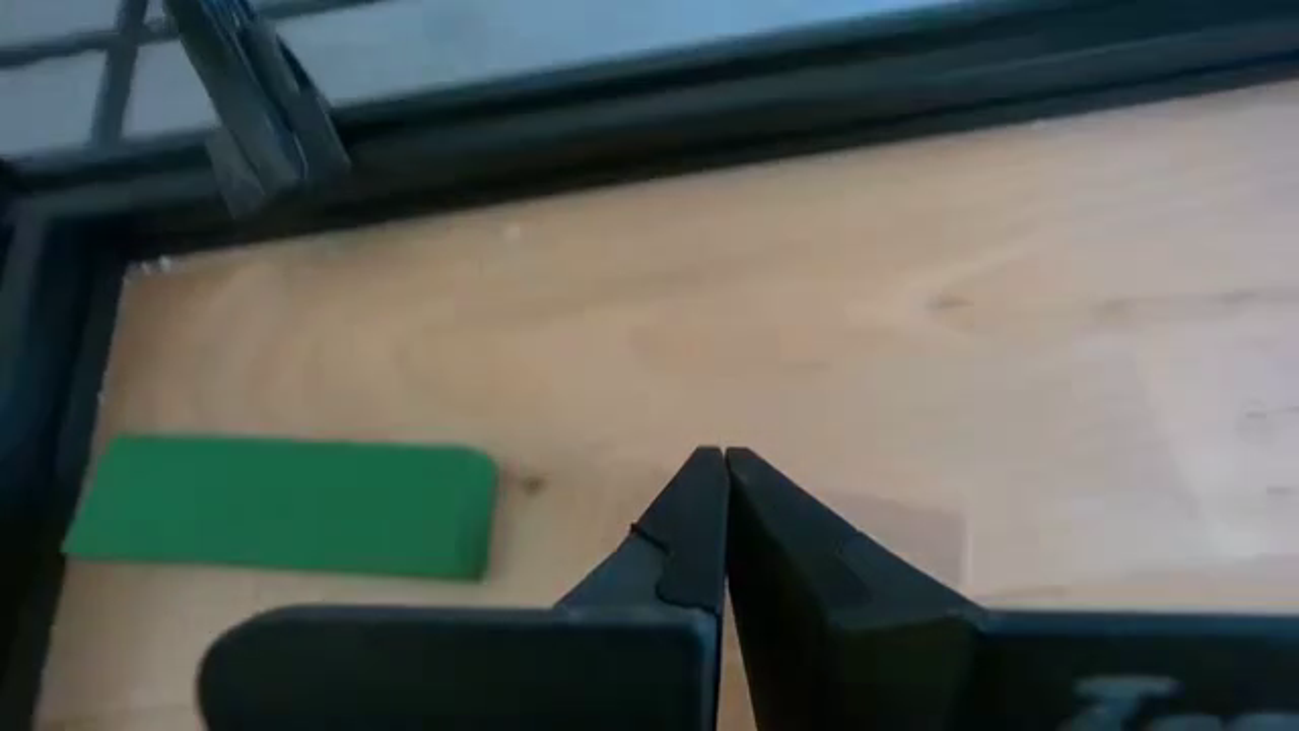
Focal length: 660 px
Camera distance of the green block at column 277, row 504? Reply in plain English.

From where the picture was taken, the green block at column 277, row 504 is about 12.6 centimeters away.

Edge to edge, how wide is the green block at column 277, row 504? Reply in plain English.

From the image, the width of the green block at column 277, row 504 is estimated at 2.4 centimeters.

